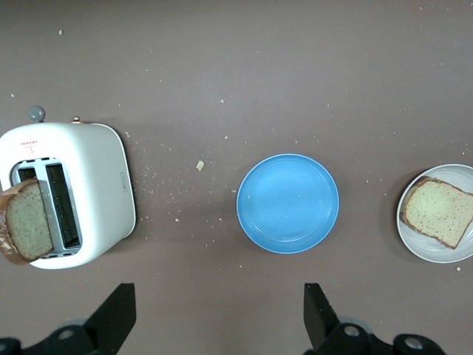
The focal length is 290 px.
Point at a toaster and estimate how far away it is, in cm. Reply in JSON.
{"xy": [76, 158], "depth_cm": 41.2}
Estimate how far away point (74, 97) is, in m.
0.56
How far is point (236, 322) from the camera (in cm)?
61.9
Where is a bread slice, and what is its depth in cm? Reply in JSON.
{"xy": [25, 236], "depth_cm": 38.2}
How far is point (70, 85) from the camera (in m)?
0.55
